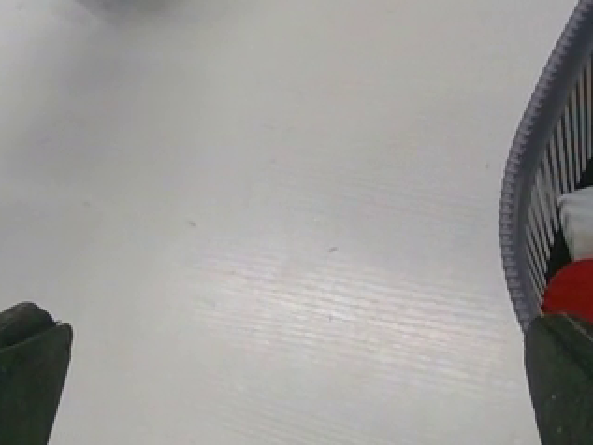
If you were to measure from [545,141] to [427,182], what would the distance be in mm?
311

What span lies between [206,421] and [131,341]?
0.267 feet

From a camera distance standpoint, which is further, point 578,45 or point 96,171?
point 96,171

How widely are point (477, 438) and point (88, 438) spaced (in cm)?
26.5

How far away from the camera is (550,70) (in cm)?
22.4

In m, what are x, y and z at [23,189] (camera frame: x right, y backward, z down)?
(-0.215, -0.637, -0.026)

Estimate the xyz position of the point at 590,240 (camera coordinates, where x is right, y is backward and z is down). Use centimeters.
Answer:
(9.9, -27.0, 0.6)

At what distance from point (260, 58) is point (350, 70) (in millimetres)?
71

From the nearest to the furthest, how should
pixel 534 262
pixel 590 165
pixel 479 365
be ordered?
pixel 534 262 → pixel 590 165 → pixel 479 365

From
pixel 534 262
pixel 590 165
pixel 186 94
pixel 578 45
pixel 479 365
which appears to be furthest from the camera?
pixel 186 94

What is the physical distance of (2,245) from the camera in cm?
62.7

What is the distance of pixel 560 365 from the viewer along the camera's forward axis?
0.129 metres

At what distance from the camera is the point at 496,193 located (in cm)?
52.8

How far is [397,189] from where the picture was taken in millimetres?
547

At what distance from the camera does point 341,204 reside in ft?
1.824

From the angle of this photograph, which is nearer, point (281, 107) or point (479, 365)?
point (479, 365)

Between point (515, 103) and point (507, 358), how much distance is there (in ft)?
0.558

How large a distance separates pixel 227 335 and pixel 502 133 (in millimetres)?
230

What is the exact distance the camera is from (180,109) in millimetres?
616

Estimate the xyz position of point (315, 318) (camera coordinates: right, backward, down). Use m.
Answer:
(0.013, -0.538, 0.064)

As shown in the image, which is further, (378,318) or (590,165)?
(378,318)

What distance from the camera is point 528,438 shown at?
18.88 inches

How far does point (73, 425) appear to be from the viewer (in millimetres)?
568
